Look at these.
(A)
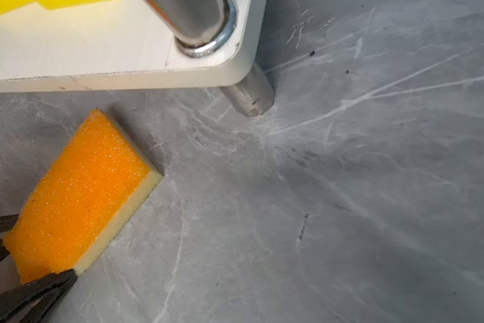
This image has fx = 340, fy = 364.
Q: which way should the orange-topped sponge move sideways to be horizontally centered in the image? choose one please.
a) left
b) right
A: b
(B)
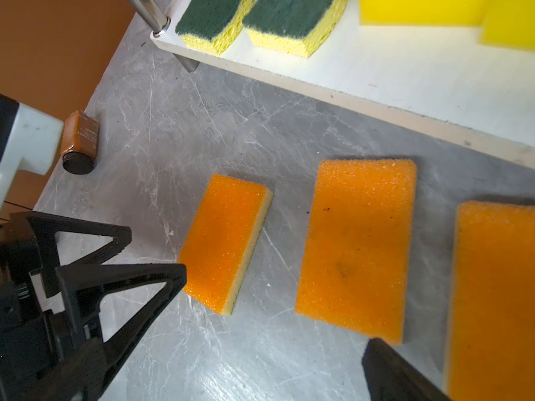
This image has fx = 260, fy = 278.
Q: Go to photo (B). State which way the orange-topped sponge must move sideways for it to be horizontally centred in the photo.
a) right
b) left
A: b
